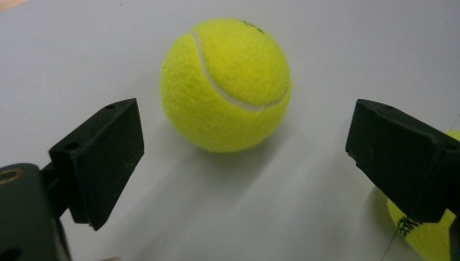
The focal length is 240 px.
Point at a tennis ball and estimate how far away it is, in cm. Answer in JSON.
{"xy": [226, 84], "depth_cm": 9.2}
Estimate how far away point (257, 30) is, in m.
0.104
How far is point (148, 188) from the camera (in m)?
0.130
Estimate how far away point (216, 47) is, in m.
0.094
